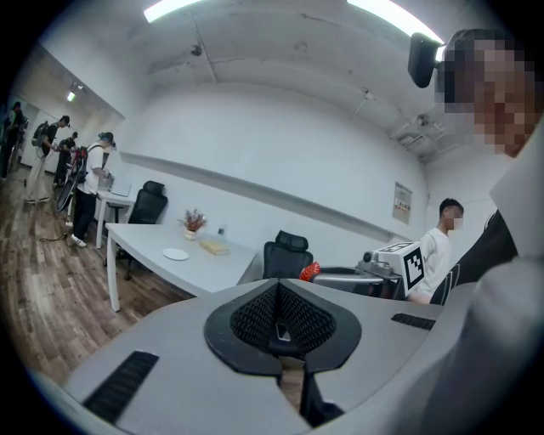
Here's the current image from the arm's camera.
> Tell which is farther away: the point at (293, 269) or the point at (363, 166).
The point at (363, 166) is the farther one.
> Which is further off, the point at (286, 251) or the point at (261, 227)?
The point at (261, 227) is the farther one.
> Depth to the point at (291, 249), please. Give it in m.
1.24 meters or so.
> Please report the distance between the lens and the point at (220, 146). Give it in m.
I'd say 1.38 meters.
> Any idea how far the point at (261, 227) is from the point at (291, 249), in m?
0.44 meters
